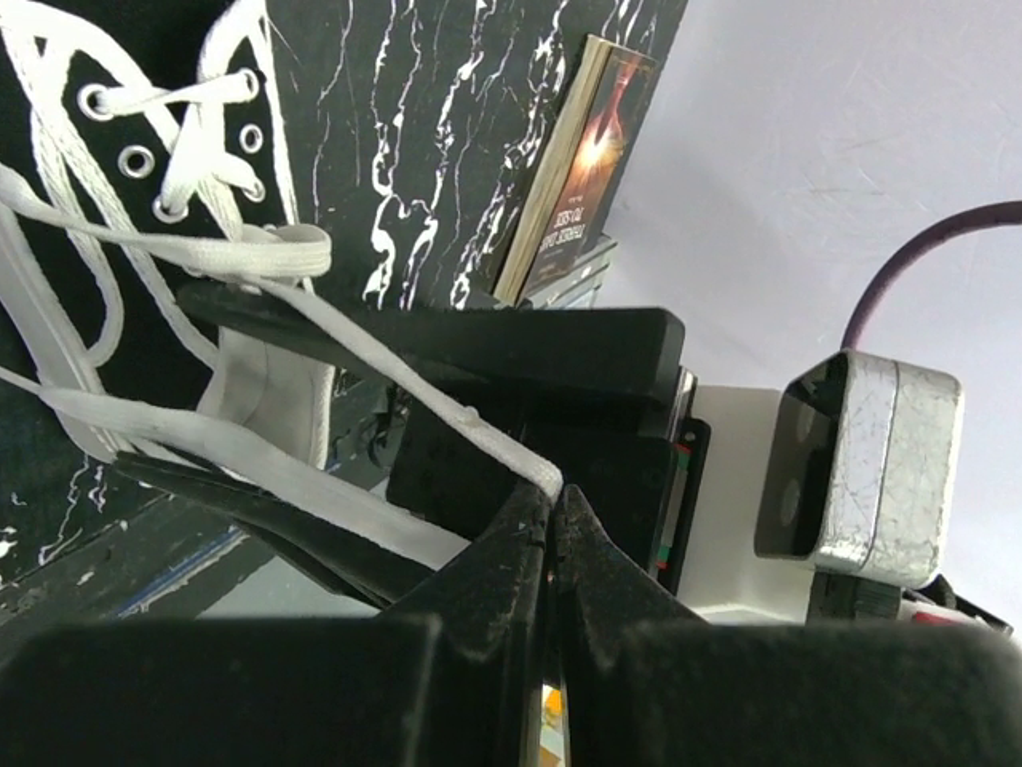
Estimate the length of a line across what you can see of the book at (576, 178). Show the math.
Real size ≈ 21.1 cm
Endpoints: (533, 292), (626, 48)
Size in pixels = √((626 - 533)² + (292 - 48)²) = 261 px
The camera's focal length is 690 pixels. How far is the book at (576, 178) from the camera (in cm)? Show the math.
Depth = focal length × real size / size in pixels = 690 × 21.1 / 261 = 55.8 cm
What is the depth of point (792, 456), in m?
0.154
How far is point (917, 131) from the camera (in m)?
0.602
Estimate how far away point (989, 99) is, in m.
0.570
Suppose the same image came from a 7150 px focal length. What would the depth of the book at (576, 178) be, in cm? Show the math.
Depth = focal length × real size / size in pixels = 7150 × 21.1 / 261 = 578.0 cm
